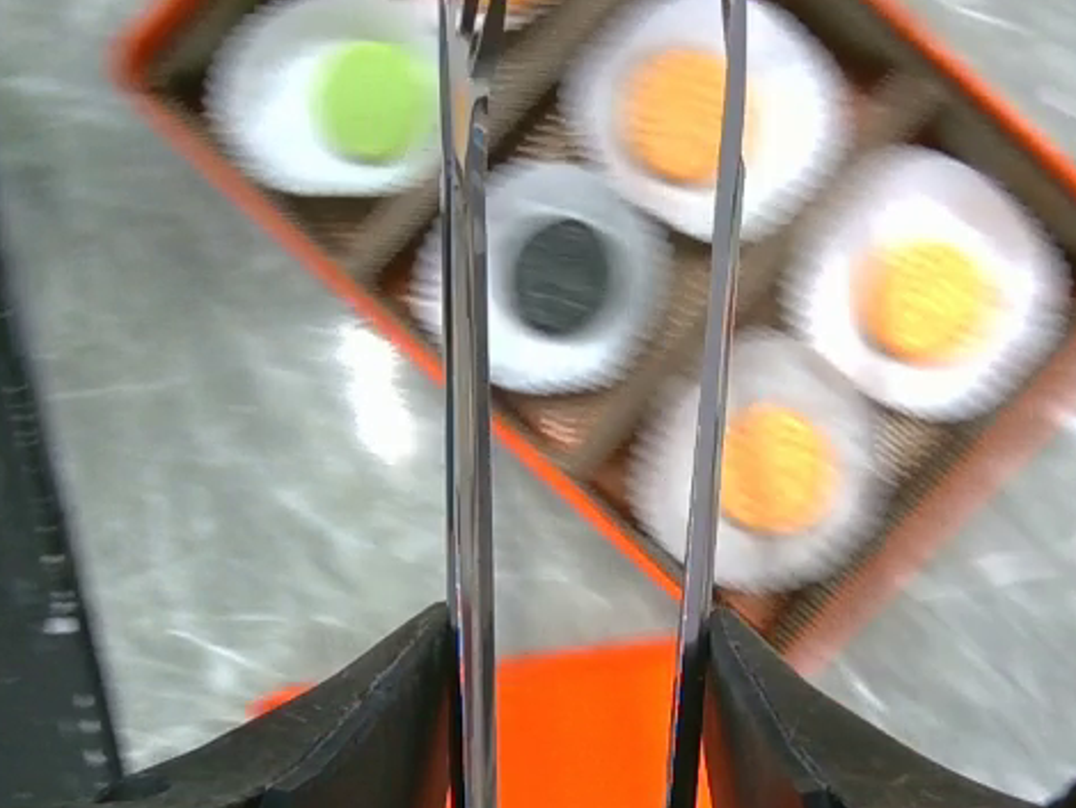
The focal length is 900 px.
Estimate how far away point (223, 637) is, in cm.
37.3
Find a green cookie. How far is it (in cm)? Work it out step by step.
Location: (372, 104)
Opposite edges: (314, 101), (433, 101)
Size in the image = 433 - 314 = 119 px
Physical size ≈ 4.8 cm
Distance from the camera = focal length * physical size / size in the image = 900 * 4.8 / 119 = 36.3 cm
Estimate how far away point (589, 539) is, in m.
0.37
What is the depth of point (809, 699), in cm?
10.1
